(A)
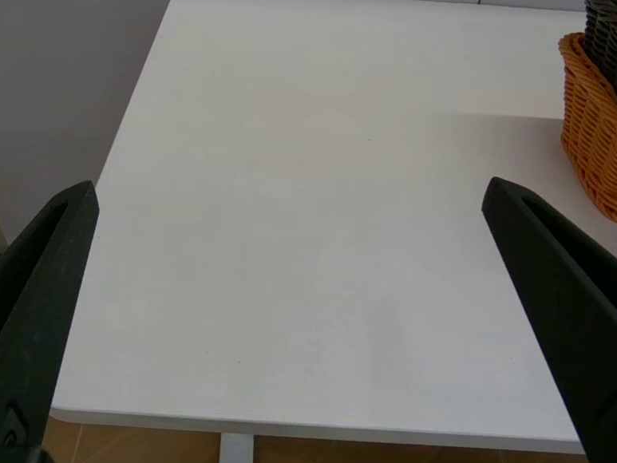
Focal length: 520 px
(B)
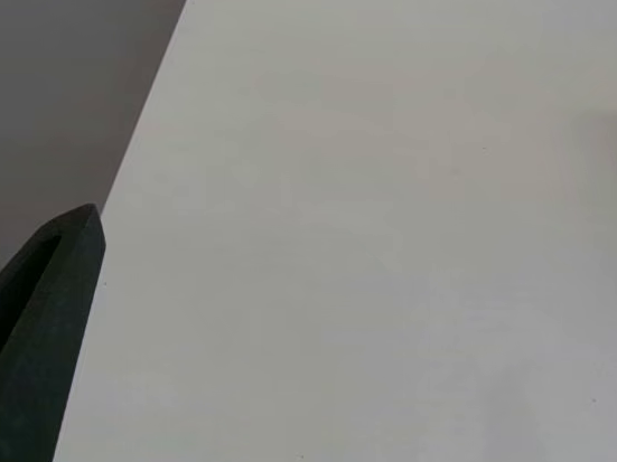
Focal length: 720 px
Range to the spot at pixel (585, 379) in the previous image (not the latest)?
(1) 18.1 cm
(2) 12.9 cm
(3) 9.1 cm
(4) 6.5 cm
3

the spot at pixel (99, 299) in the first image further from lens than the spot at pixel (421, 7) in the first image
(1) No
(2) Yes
1

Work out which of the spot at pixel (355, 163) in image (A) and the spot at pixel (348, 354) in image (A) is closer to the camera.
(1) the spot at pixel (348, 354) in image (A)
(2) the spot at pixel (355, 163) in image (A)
1

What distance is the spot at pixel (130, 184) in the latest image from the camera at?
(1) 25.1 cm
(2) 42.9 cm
2

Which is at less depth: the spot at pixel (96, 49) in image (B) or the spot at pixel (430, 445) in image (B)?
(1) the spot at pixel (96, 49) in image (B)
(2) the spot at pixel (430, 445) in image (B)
2

